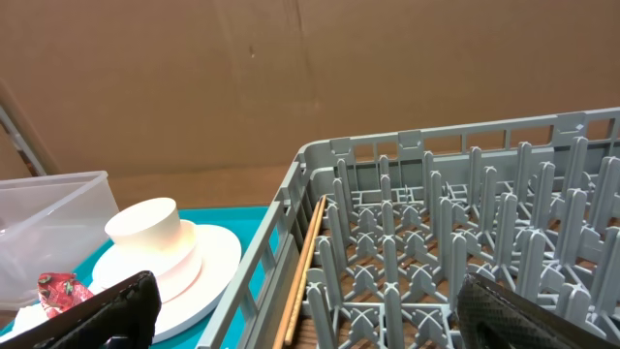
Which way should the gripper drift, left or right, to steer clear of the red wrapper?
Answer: right
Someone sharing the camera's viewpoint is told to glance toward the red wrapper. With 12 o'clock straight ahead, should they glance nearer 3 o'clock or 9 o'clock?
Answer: 9 o'clock
